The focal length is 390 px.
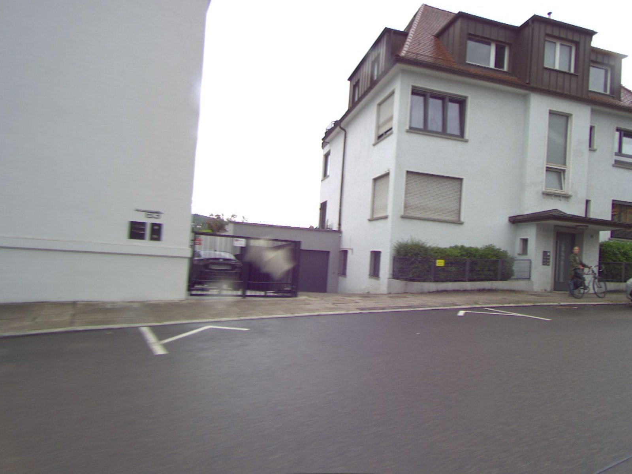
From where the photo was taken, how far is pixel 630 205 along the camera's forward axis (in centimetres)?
1657

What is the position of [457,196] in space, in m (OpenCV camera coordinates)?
(5.34, -1.47, 14.46)

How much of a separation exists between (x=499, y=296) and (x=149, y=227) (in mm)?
9596

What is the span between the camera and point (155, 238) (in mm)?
9274

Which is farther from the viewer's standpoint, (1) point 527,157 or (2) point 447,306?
(1) point 527,157

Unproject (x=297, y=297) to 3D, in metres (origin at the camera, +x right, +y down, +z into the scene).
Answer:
(-0.48, 1.52, 10.27)

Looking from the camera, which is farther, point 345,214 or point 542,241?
point 345,214

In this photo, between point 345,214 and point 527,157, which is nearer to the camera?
point 527,157

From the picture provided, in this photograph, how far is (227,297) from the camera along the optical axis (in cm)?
958

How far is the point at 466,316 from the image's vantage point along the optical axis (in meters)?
8.24

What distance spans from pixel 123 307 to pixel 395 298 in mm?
6673

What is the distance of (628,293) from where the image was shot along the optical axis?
10901 mm

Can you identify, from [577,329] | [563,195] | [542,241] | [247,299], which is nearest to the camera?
[577,329]

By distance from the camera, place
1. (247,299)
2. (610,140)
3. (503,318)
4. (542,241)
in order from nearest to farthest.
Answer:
(503,318) < (247,299) < (542,241) < (610,140)

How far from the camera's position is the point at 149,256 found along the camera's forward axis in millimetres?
9224

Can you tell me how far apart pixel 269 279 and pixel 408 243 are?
4.81m

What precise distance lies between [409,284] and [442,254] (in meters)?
1.67

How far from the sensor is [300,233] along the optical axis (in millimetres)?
19263

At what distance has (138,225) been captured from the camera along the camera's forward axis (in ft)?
29.8

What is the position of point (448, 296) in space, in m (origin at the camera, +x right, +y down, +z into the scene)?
(3.79, 1.65, 10.93)

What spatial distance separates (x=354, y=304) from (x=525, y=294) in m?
6.37

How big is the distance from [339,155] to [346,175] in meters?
1.99

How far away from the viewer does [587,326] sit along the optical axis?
7.10 m
